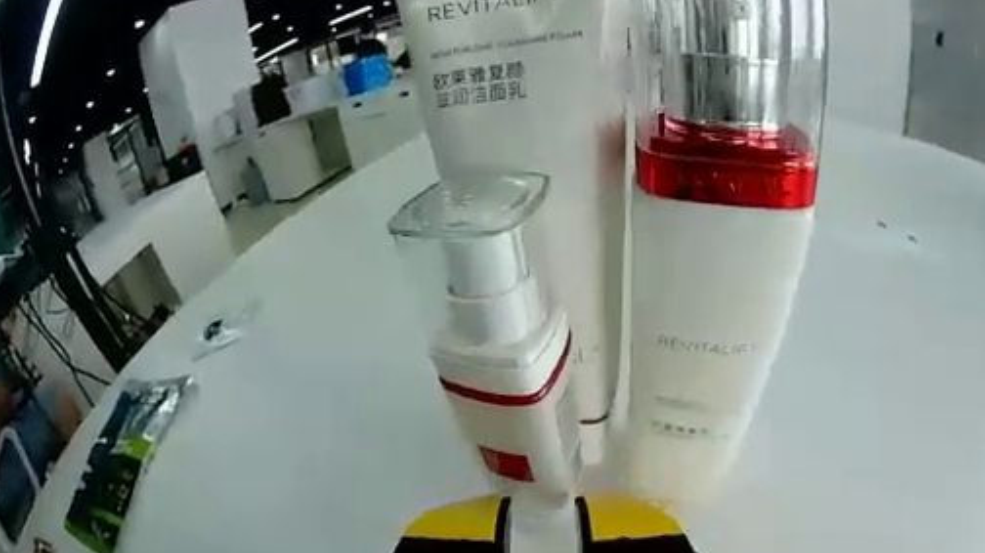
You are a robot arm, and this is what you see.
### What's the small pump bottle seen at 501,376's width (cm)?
3.0 cm

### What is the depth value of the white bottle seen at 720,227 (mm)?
71 mm

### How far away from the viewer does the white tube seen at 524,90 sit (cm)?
7.9 cm

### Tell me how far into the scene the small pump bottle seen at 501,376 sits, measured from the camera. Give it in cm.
8.6 cm

